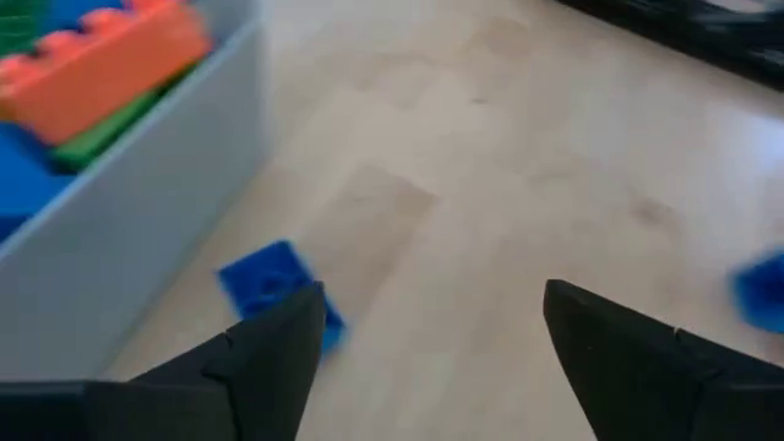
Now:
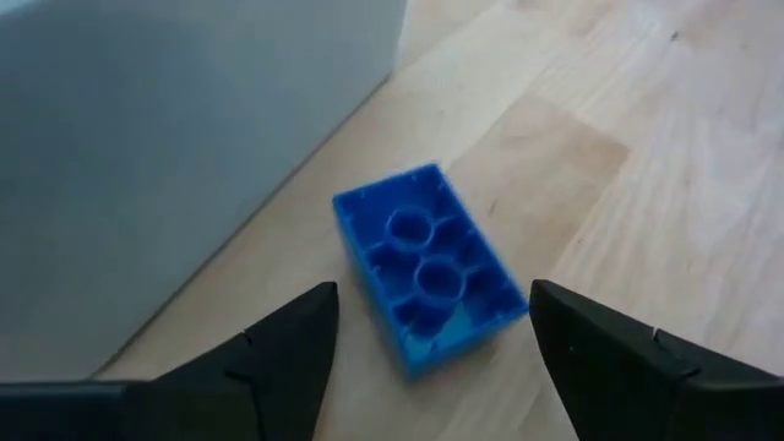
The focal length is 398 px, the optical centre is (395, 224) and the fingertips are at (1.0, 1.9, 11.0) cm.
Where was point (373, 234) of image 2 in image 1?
[246, 295]
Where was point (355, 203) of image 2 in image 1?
[233, 275]
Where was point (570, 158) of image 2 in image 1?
[393, 211]
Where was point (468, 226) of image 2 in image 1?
[309, 279]
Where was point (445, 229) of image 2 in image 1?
[297, 282]
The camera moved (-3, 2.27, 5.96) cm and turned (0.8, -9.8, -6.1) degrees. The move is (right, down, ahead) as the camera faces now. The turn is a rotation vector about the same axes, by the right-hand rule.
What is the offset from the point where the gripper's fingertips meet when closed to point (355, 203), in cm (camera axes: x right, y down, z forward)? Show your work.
In image 1: (233, 275)
Lens distortion: small
With the camera's turn undone = (233, 275) rotated by (-0.8, 9.8, 6.1) degrees = (303, 265)
Shift in y = 265 − 203 = 62 px
Pixels from centre = 265 − 224 = 41 px
Depth = (focal length × move down − pixels from centre × move ahead) ÷ shift = (398 × 2.27 − 41 × 5.96) ÷ 62 = (903.46 − 244.36) ÷ 62 = 659.1 ÷ 62 = 10.6 cm
Right of the camera = (x − centre x) × depth ÷ focal length = (355 − 395) × 10.6 ÷ 398 = -1.1 cm
Down from the camera = (y − centre y) × depth ÷ focal length = (203 − 224) × 10.6 ÷ 398 = -0.6 cm
Offset = (right, down, depth) − fingertips = (-1.1, -0.6, 10.6) − (1.0, 1.9, 11.0) = (-2.1, -2.5, -0.4) cm
Is that point where the fingertips would close? no
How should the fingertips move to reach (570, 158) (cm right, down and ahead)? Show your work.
In image 1: (393, 211)
Lens distortion: small
With the camera's turn undone = (393, 211) rotated by (-0.8, 9.8, 6.1) degrees = (463, 220)
Shift in x = 463 − 570 = -107 px
Pixels from centre = 463 − 395 = 68 px
Depth = (focal length × move right − pixels from centre × move ahead) ÷ shift = (398 × (-3) − 68 × 5.96) ÷ (-107) = (-1194 − 405.28) ÷ (-107) = -1599.28 ÷ (-107) = 14.9 cm
Right of the camera = (x − centre x) × depth ÷ focal length = (570 − 395) × 14.9 ÷ 398 = 6.6 cm
Down from the camera = (y − centre y) × depth ÷ focal length = (158 − 224) × 14.9 ÷ 398 = -2.5 cm
Offset = (right, down, depth) − fingertips = (6.6, -2.5, 14.9) − (1.0, 1.9, 11.0) = (5.6, -4.4, 3.9) cm
Is that point where the fingertips would close? no
